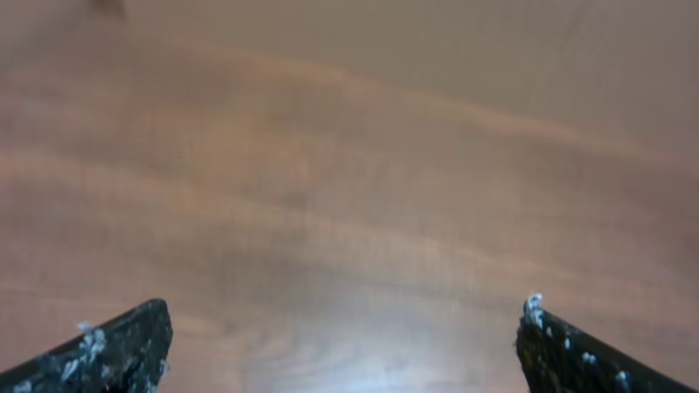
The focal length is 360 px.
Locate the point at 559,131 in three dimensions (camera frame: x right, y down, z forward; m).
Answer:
(0.420, -0.132, 0.708)

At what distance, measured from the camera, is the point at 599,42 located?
0.615 meters

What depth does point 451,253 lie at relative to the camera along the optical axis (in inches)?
18.18

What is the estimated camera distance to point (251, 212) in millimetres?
448

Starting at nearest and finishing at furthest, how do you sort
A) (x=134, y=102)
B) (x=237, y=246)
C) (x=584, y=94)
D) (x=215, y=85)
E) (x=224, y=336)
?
1. (x=224, y=336)
2. (x=237, y=246)
3. (x=134, y=102)
4. (x=215, y=85)
5. (x=584, y=94)

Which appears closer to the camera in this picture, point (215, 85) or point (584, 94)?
point (215, 85)

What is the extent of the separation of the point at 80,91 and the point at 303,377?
53.8cm

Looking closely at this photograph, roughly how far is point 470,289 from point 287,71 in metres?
0.503

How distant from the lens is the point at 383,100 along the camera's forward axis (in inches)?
26.17

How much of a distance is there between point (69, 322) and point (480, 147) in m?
0.607

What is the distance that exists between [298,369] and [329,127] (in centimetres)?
37.5

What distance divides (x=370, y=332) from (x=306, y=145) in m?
0.295

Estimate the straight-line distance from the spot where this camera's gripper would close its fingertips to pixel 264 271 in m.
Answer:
0.324

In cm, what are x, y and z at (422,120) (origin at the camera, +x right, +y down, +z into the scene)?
(13.0, -13.9, 64.6)

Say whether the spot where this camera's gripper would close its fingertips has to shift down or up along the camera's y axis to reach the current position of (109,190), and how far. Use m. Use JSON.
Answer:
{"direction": "up", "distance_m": 0.042}

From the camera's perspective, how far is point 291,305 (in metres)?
0.380

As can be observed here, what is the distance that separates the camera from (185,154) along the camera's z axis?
0.492 m

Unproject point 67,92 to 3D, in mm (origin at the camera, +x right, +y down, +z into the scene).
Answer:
(-430, -159, 532)

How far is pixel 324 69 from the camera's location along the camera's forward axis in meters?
0.701

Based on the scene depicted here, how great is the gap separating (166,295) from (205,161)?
198 mm

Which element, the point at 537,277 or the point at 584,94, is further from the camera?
the point at 584,94

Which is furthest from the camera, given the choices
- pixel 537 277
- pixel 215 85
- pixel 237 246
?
pixel 215 85

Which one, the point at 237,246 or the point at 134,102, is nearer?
the point at 237,246

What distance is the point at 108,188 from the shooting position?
1.426 ft

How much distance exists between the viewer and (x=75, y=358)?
0.208 ft

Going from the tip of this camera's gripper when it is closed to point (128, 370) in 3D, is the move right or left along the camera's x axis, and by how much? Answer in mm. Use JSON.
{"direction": "left", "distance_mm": 49}

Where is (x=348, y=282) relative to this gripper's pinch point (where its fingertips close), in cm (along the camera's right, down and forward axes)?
(-0.1, 6.4, 31.4)
